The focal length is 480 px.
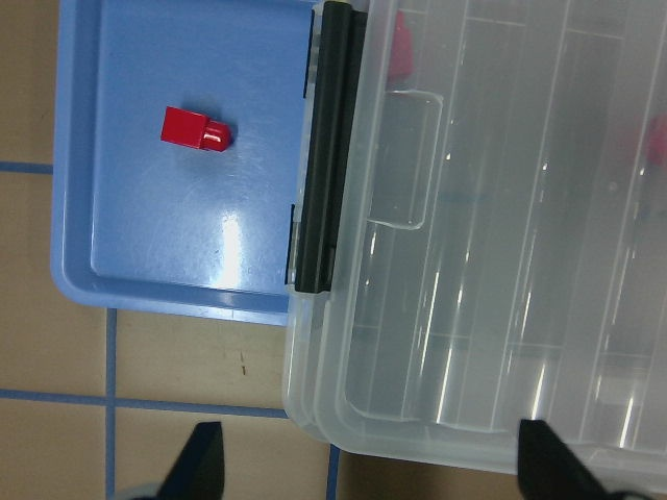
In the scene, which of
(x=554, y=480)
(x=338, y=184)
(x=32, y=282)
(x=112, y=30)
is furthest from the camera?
(x=32, y=282)

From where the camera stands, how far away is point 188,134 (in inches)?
17.20

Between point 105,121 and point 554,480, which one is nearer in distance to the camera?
point 554,480

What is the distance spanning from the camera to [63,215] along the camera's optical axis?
1.484ft

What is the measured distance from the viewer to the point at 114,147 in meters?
0.47

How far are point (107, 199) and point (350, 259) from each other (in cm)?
29.2

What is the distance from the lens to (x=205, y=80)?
46.1cm

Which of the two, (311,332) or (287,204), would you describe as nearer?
(311,332)

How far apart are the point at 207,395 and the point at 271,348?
0.275 ft

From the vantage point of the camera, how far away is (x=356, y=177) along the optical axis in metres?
0.30

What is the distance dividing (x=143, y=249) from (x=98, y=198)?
2.59 inches

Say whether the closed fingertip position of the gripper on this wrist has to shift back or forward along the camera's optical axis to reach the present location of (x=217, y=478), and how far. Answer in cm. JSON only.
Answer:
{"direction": "back", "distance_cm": 2.3}

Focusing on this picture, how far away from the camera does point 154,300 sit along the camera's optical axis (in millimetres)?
463

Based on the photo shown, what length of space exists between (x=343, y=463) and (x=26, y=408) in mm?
338

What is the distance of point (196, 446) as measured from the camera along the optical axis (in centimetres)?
12.7

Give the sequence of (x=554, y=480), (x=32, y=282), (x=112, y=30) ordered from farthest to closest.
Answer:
1. (x=32, y=282)
2. (x=112, y=30)
3. (x=554, y=480)

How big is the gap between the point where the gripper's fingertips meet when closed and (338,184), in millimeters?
174

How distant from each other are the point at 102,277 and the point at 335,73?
1.077 ft

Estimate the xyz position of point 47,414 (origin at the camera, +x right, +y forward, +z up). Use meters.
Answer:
(-0.305, 0.504, -0.173)

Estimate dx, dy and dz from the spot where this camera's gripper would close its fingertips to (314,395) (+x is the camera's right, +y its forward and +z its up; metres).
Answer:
(-0.028, 0.162, -0.039)

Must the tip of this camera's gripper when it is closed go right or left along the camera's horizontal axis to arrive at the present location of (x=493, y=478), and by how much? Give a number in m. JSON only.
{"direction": "right", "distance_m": 0.153}

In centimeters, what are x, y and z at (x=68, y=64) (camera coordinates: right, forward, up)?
(-24.7, 44.0, 17.0)

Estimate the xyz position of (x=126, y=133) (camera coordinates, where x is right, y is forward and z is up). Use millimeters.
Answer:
(-205, 467, 113)

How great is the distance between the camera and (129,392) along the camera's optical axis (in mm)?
500

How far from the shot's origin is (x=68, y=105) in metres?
0.44

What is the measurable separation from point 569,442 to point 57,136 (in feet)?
1.66

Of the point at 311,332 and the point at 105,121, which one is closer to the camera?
the point at 311,332
